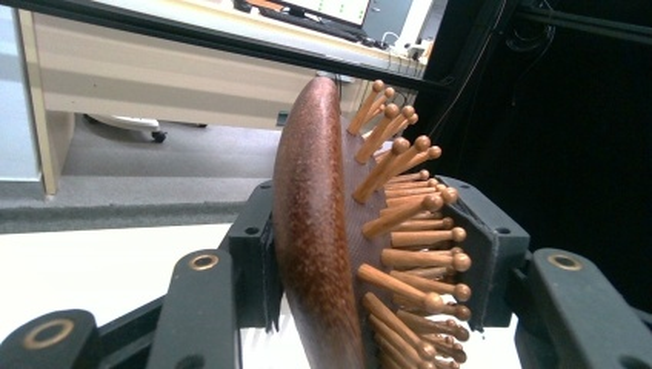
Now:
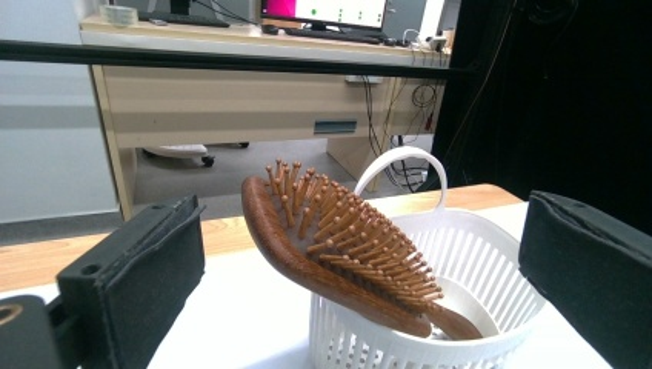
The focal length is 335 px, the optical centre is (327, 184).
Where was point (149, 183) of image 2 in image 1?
[86, 153]
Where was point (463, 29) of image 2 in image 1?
[441, 43]
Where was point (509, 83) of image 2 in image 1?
[479, 105]
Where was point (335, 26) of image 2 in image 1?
[314, 15]
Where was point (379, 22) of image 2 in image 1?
[360, 19]
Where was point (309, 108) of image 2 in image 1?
[275, 97]
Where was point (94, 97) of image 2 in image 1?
[18, 46]
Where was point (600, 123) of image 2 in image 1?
[556, 158]
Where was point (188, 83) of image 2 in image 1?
[140, 49]
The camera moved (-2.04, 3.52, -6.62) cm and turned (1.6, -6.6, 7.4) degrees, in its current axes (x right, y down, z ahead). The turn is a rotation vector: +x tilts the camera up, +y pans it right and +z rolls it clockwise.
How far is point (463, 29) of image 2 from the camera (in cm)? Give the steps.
Match in image 1: (441, 43)
Lens distortion: small
Corrected for the turn = (441, 43) rotated by (-1.6, 6.6, -7.4) degrees = (465, 32)
Parallax in y = 32 - 29 = 3 px, too small to triangulate
Depth by eye ~ 125.6 cm
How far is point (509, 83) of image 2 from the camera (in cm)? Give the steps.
Match in image 1: (479, 105)
Lens distortion: small
Corrected for the turn = (479, 105) rotated by (-1.6, 6.6, -7.4) degrees = (515, 88)
Parallax in x = 515 - 509 = 6 px, too small to triangulate
Depth by eye ~ 131.5 cm
